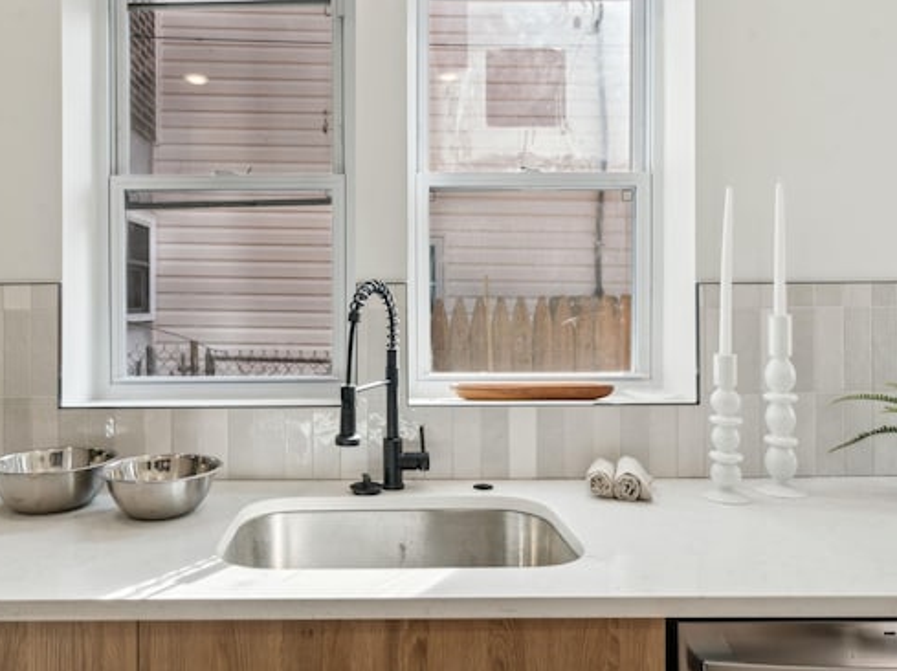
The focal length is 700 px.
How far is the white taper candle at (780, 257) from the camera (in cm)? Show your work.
Edges: (779, 182), (779, 315)
Real size ≈ 30.3 cm
Size in the image = 315 - 182 = 133 px
Depth = focal length × real size / size in the image = 700 × 30.3 / 133 = 159.5 cm
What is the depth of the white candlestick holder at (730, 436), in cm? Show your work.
Edges: (729, 352), (729, 503)
Real size ≈ 34.3 cm
Size in the image = 503 - 352 = 151 px
Depth = focal length × real size / size in the image = 700 × 34.3 / 151 = 159.0 cm
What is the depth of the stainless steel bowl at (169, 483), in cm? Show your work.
Edges: (101, 471), (219, 471)
Real size ≈ 24.0 cm
Size in the image = 219 - 101 = 118 px
Depth = focal length × real size / size in the image = 700 × 24.0 / 118 = 142.4 cm
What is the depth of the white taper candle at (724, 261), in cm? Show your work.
Edges: (726, 187), (724, 354)
Real size ≈ 37.5 cm
Size in the image = √((726 - 724)² + (354 - 187)²) = 167 px
Depth = focal length × real size / size in the image = 700 × 37.5 / 167 = 157.2 cm
